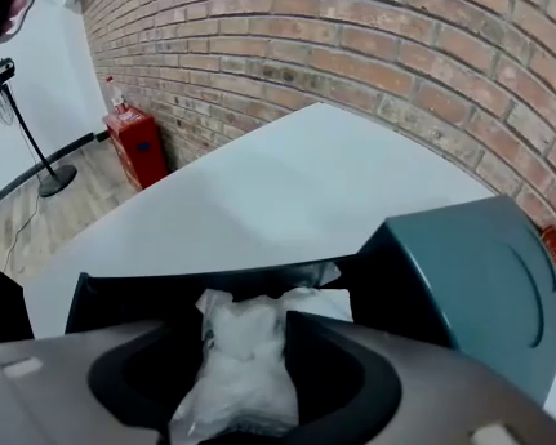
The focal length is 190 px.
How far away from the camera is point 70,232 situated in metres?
0.819

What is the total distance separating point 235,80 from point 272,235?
0.583 m

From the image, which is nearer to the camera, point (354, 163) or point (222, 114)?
point (354, 163)

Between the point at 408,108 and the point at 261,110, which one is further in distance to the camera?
the point at 261,110

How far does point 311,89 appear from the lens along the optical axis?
429 millimetres

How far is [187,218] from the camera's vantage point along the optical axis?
169mm

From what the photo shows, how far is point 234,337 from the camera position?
90 millimetres

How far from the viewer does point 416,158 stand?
325 mm

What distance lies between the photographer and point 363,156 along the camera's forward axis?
0.946 feet

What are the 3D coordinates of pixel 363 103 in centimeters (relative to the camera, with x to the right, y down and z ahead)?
(19.8, -26.2, 38.9)

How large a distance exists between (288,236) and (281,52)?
492 millimetres

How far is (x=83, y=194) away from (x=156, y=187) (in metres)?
1.548

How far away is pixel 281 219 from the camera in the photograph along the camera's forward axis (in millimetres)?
186

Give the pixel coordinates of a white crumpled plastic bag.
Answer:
(240, 370)

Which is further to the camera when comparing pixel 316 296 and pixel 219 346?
pixel 316 296

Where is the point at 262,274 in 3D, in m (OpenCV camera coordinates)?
(-0.008, 0.028, 0.105)

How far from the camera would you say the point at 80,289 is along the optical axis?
0.068 m

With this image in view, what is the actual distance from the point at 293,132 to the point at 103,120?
1.163 m
